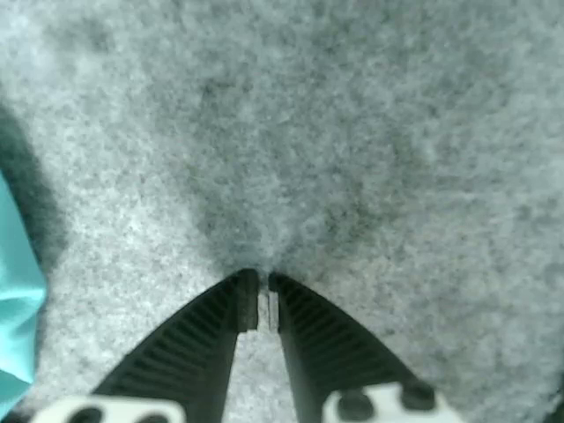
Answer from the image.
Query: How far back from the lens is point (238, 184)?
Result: 13.7 cm
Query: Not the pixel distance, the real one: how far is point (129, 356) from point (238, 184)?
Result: 6.5 cm
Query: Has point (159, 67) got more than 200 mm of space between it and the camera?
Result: Nope
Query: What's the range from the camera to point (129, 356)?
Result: 9.3 cm
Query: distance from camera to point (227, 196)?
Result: 13.8 cm
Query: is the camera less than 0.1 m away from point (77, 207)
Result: Nope
